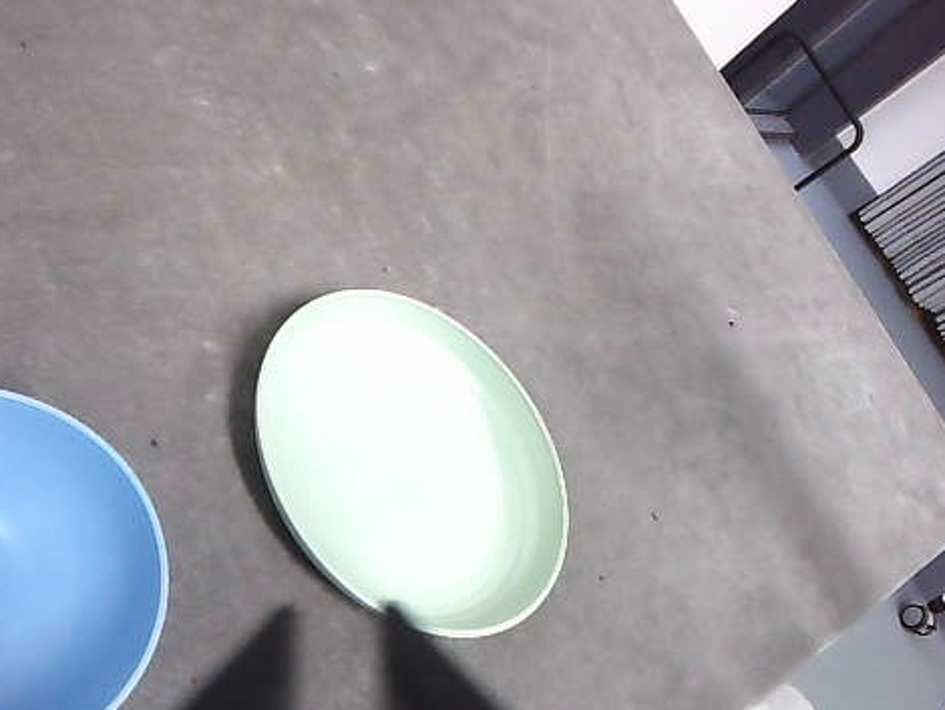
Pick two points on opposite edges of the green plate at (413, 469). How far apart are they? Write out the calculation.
Real size ≈ 19.8 cm
Edge pixels: (304, 305), (515, 622)
Apparent size = sqrt((515 - 304)^2 + (622 - 305)^2) = 381 px
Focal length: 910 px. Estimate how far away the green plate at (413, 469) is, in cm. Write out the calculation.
Distance from the camera = focal length * real size / apparent size = 910 * 19.8 / 381 = 47.3 cm
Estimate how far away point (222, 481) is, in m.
0.44
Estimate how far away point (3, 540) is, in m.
0.36
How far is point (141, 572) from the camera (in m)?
0.35
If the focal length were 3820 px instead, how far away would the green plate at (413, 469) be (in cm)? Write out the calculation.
Distance from the camera = focal length * real size / apparent size = 3820 * 19.8 / 381 = 198.5 cm
